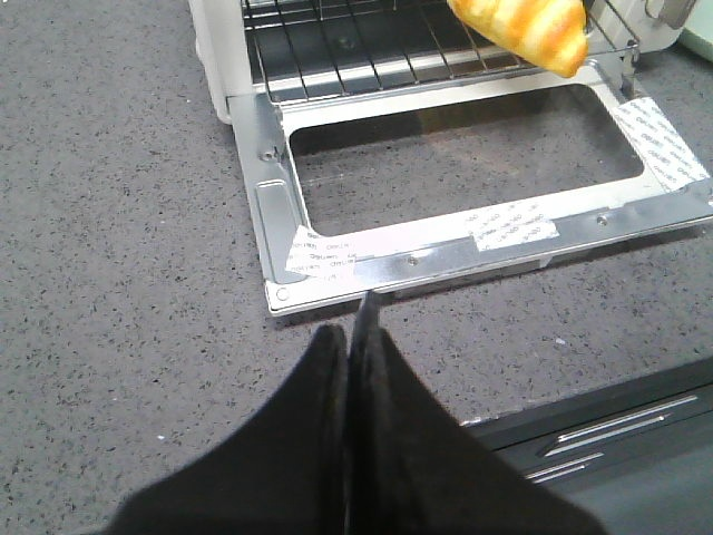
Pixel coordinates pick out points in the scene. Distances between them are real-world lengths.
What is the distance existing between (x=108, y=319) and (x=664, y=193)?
342mm

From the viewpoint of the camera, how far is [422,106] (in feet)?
1.220

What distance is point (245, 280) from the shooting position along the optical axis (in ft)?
1.099

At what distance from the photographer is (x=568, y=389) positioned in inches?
11.95

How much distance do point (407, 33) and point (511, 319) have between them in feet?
0.748

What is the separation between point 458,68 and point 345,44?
84 mm

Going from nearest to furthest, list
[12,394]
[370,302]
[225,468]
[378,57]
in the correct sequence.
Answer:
[225,468] < [370,302] < [12,394] < [378,57]

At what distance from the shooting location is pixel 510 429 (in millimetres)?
322

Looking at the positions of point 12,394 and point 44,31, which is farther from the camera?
point 44,31

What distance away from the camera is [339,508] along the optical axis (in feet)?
0.267

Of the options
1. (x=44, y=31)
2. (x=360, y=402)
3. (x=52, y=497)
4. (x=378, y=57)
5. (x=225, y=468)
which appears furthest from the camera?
(x=44, y=31)

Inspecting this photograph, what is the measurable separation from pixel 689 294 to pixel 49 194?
0.415 metres

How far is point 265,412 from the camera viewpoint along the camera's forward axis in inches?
3.18

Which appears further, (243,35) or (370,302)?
(243,35)

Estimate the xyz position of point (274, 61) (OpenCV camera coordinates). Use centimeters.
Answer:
(-5.8, -12.8, 38.7)

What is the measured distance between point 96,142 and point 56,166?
0.032 m

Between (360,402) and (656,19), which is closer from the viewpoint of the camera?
(360,402)

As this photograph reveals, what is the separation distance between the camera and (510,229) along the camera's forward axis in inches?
12.56

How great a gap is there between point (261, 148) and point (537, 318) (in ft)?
0.650

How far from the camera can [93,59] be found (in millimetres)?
444

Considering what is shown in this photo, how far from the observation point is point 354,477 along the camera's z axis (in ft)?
0.308

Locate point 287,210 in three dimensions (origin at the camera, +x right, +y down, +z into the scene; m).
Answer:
(-0.041, -0.019, 0.319)

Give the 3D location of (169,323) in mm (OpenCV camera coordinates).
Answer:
(-109, 47, 317)
